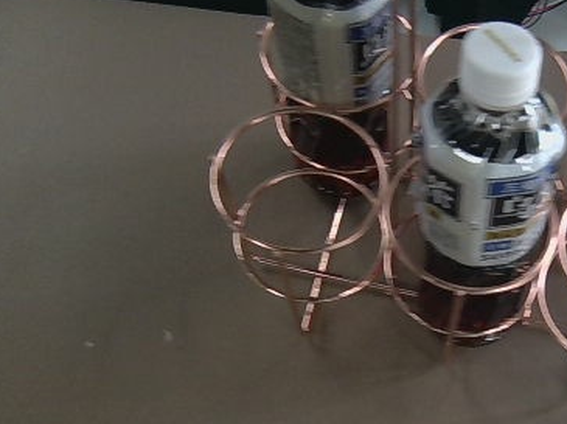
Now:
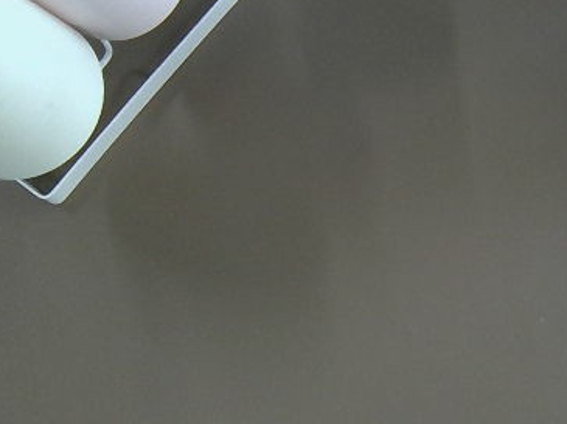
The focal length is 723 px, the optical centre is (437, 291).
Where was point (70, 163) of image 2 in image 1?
out of view
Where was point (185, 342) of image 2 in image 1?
out of view
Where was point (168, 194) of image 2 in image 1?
out of view
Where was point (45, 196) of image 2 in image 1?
out of view
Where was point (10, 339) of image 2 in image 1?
out of view
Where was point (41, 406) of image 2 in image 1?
out of view
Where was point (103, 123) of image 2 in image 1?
out of view
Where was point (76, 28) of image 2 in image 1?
out of view
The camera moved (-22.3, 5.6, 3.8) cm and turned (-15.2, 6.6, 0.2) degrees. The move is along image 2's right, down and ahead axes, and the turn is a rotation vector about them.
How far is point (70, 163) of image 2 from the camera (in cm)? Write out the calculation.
Match in image 1: out of view, so can't triangulate
Depth by eye ≈ 38.8 cm
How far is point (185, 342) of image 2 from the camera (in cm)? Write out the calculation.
Match in image 1: out of view, so can't triangulate
Depth by eye ≈ 38.8 cm
